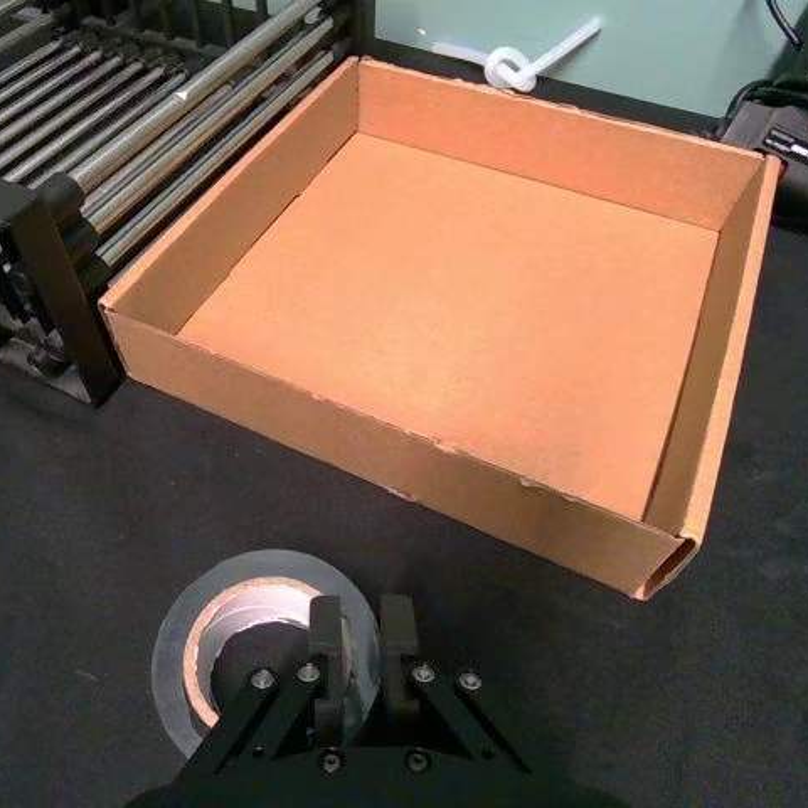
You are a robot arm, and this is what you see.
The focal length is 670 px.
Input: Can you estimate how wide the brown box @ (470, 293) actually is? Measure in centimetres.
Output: I'd estimate 20.2 centimetres.
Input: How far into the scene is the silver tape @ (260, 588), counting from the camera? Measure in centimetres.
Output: Around 19.0 centimetres.
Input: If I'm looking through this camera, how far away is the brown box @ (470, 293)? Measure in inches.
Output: Estimated at 11.2 inches.
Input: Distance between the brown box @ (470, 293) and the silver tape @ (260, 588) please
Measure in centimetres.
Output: 16.0 centimetres
